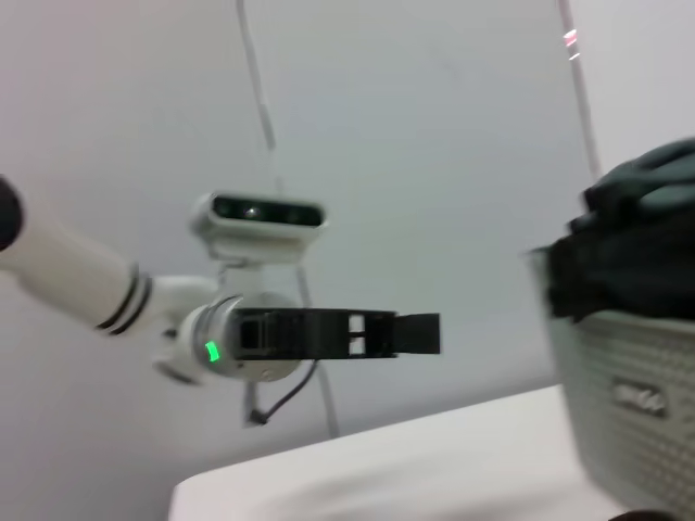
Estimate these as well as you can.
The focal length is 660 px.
[INFO] dist point (169, 431) to point (144, 180) (m): 0.293
[INFO] point (115, 497) camera range (m): 0.764
[INFO] point (115, 497) / point (109, 500) distance (m): 0.008
[INFO] point (137, 418) observed depth (m): 0.764
[INFO] point (169, 431) camera range (m): 0.771
[INFO] line length point (137, 418) to point (387, 56) (m): 0.522
[INFO] point (84, 234) depth from viewpoint (m): 0.750
[INFO] point (387, 56) depth estimate (m): 0.807
